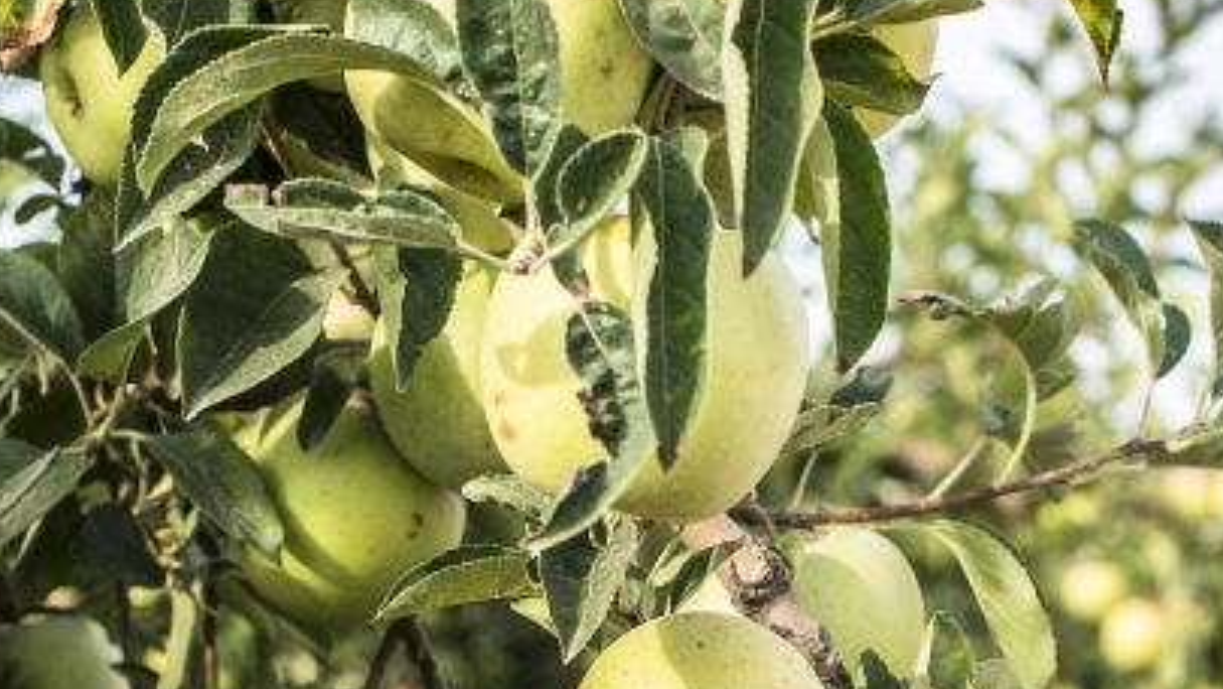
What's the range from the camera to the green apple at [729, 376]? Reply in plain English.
The picture puts the green apple at [729, 376] at a depth of 81.1 centimeters.
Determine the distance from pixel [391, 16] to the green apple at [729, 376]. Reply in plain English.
A straight line from pixel [391, 16] to the green apple at [729, 376] would be 11.1 centimeters long.
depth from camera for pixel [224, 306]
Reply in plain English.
The z-distance from the camera to pixel [224, 306] is 92.4 centimeters.
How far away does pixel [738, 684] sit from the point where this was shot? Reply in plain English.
Seen from the camera, pixel [738, 684] lies at a depth of 84.2 centimeters.
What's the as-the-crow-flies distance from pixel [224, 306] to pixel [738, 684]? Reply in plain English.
The distance of pixel [224, 306] from pixel [738, 684] is about 17.9 centimeters.
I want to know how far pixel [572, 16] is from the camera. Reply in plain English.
Pixel [572, 16] lies at roughly 82.9 centimeters from the camera.
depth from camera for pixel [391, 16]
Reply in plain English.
Relative to the camera, pixel [391, 16] sits at a depth of 82.4 centimeters.
